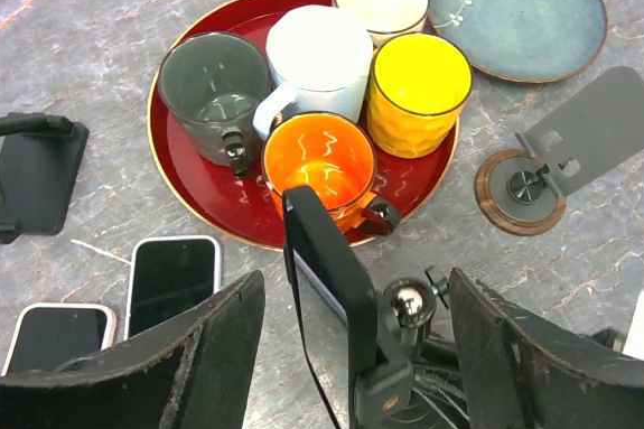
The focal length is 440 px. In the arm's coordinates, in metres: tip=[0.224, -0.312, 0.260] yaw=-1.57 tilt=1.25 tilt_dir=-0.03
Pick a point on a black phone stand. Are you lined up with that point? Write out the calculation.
Black phone stand: pixel (43, 148)
Where the gripper would land if lowered straight down: (355, 285)
Offset right in the image ≈ -0.277 m
Offset up in the image ≈ 0.184 m
Image right, in the arm's axes = (cos(yaw), sin(yaw)) = (cos(-1.57), sin(-1.57)) = (0.001, -1.000)
Image up, in the arm's axes = (-sin(yaw), cos(yaw)) = (1.000, 0.001)
Move = offset right * image right + offset up * image up = -0.277 * (0.001, -1.000) + 0.184 * (1.000, 0.001) = (0.184, 0.277) m
Goal = tip + move = (0.224, -0.312) + (0.184, 0.277) = (0.408, -0.035) m
Distance to move = sqrt(0.184^2 + 0.277^2) = 0.333 m
Lined up (within 0.02 m)? 0.333 >= 0.02, so no
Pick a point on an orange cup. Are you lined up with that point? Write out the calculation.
Orange cup: pixel (318, 150)
Where the gripper would land if lowered straight down: (355, 285)
Offset right in the image ≈ -0.016 m
Offset up in the image ≈ 0.174 m
Image right, in the arm's axes = (cos(yaw), sin(yaw)) = (cos(-1.57), sin(-1.57)) = (0.001, -1.000)
Image up, in the arm's axes = (-sin(yaw), cos(yaw)) = (1.000, 0.001)
Move = offset right * image right + offset up * image up = -0.016 * (0.001, -1.000) + 0.174 * (1.000, 0.001) = (0.174, 0.016) m
Goal = tip + move = (0.224, -0.312) + (0.174, 0.016) = (0.398, -0.296) m
Distance to move = sqrt(0.174^2 + 0.016^2) = 0.175 m
Lined up (within 0.02 m)? 0.175 >= 0.02, so no
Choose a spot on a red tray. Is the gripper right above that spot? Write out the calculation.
Red tray: pixel (234, 204)
Where the gripper would land if lowered straight down: (355, 285)
Offset right in the image ≈ -0.093 m
Offset up in the image ≈ 0.133 m
Image right, in the arm's axes = (cos(yaw), sin(yaw)) = (cos(-1.57), sin(-1.57)) = (0.001, -1.000)
Image up, in the arm's axes = (-sin(yaw), cos(yaw)) = (1.000, 0.001)
Move = offset right * image right + offset up * image up = -0.093 * (0.001, -1.000) + 0.133 * (1.000, 0.001) = (0.133, 0.093) m
Goal = tip + move = (0.224, -0.312) + (0.133, 0.093) = (0.357, -0.219) m
Distance to move = sqrt(0.133^2 + 0.093^2) = 0.162 m
Lined up (within 0.02 m)? 0.162 >= 0.02, so no
